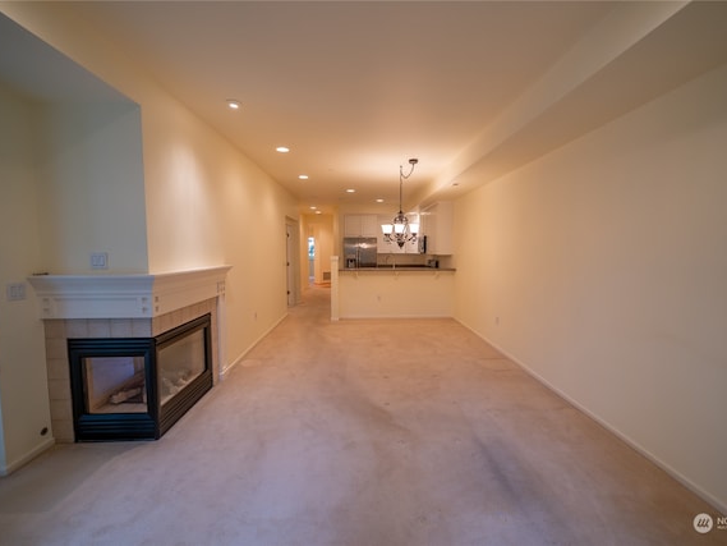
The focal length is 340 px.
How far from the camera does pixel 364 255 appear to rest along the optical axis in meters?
8.88

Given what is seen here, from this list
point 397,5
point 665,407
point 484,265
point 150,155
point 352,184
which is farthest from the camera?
point 352,184

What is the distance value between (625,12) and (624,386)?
7.61 ft

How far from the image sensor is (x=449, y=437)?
2.42 m

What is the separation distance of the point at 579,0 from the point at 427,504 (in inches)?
105

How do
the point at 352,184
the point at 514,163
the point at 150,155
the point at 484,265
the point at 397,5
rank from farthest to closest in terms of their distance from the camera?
the point at 352,184
the point at 484,265
the point at 514,163
the point at 150,155
the point at 397,5

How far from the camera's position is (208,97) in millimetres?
2753

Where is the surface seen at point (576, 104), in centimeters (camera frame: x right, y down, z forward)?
(141, -111, 215)

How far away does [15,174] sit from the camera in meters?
2.23

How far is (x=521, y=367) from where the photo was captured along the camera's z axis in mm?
3839

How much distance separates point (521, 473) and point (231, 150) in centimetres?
408

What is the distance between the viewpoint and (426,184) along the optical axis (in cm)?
614

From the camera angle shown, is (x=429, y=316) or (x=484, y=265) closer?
(x=484, y=265)

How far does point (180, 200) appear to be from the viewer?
2895 millimetres

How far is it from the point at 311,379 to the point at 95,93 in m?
2.89

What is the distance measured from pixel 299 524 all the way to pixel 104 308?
1.90 meters

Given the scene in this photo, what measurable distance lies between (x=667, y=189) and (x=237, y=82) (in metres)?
2.99

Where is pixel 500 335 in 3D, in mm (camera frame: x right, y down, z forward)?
(1875, 854, 4497)

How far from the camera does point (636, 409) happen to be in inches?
88.2

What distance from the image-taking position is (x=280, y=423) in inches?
105

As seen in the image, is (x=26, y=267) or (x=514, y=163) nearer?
(x=26, y=267)

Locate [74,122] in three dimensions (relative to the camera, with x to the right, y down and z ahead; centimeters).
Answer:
(-193, -101, 236)
